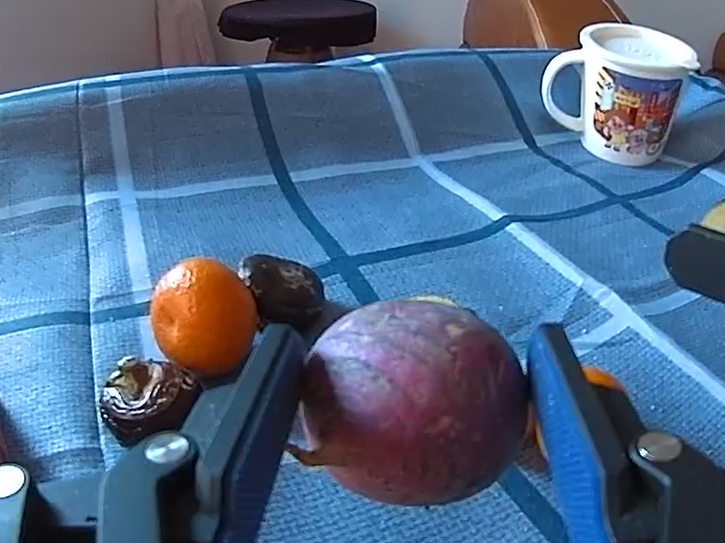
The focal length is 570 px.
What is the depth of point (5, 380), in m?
0.193
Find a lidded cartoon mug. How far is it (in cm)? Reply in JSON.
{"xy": [628, 105], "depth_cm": 42.0}
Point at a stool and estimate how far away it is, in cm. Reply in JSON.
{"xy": [297, 23], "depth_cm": 193.2}
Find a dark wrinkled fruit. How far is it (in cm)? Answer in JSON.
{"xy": [283, 287], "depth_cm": 23.7}
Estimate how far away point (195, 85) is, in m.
0.387
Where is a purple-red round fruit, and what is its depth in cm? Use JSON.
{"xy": [414, 402], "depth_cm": 10.2}
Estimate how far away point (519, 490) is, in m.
0.178
